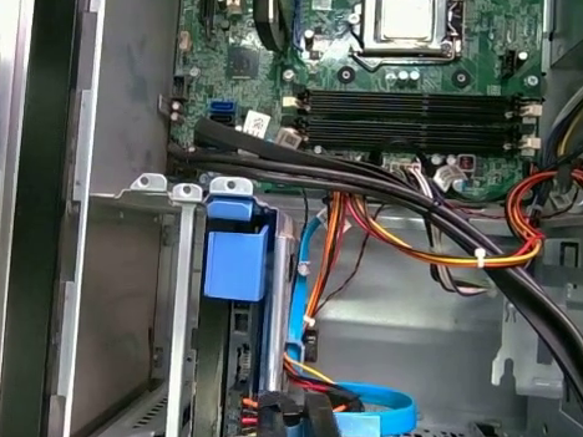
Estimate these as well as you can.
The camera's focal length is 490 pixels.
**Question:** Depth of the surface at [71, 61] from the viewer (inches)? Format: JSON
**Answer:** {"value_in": 7.3}

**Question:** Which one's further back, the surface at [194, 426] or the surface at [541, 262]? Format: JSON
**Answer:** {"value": "surface at [541, 262]"}

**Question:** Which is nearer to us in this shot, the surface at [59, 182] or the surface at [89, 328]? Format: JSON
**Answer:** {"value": "surface at [59, 182]"}

